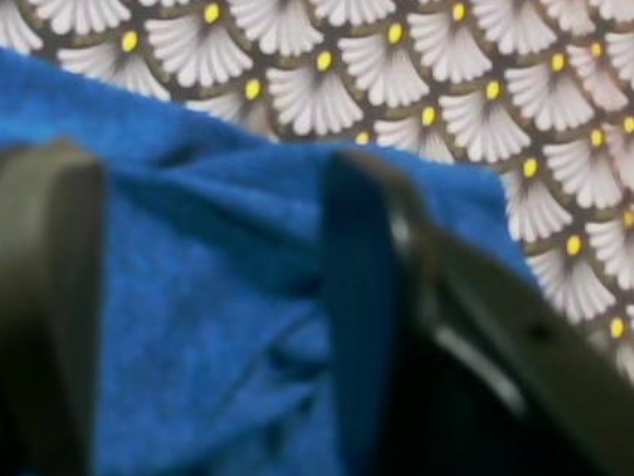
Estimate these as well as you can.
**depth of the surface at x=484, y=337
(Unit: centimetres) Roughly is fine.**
Looks like 8 centimetres.

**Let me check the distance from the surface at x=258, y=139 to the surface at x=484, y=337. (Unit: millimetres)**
My estimate is 158 millimetres.

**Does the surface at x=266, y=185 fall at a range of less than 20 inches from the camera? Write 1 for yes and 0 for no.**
1

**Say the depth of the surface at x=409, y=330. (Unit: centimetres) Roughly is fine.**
The camera is 9 centimetres from the surface at x=409, y=330.

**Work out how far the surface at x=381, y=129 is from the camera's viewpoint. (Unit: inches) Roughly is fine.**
Depth: 10 inches.

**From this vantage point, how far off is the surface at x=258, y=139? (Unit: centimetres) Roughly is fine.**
23 centimetres or so.

